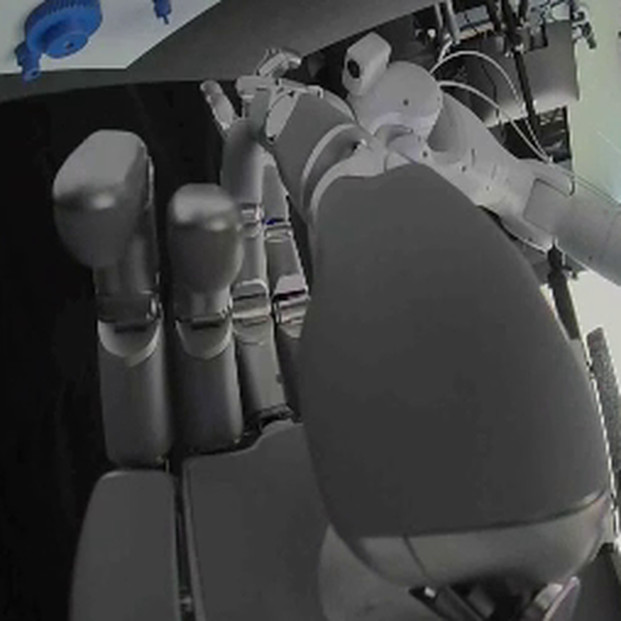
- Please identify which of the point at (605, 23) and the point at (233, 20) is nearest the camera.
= point at (233, 20)
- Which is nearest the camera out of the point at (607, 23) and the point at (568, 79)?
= point at (568, 79)
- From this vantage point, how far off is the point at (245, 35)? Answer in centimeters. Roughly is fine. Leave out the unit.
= 40
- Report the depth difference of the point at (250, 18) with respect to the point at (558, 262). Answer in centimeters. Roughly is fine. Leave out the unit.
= -28
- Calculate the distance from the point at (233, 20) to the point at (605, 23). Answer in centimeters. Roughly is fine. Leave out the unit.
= 369
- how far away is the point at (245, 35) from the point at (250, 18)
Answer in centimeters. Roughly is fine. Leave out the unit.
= 6
